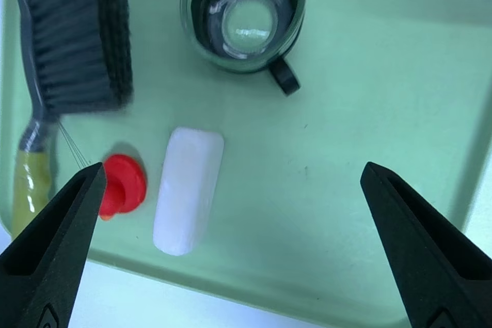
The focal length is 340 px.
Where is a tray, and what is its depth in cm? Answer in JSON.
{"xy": [403, 63], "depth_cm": 23.3}
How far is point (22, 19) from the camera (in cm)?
24.2
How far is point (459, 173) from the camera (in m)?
0.232
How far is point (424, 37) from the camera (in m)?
0.229
